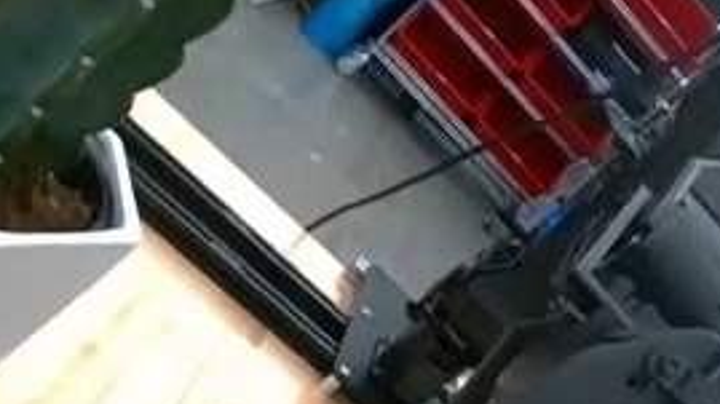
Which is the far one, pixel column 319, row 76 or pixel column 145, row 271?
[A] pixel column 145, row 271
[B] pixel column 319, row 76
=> B
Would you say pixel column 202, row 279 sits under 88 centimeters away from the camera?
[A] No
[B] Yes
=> B
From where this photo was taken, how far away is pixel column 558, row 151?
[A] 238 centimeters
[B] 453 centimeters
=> B
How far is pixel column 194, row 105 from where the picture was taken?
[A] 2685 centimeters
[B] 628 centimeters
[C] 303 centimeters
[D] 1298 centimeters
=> C
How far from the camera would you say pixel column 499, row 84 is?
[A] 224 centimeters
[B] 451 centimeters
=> B
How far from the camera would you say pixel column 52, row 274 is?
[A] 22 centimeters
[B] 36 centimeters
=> B
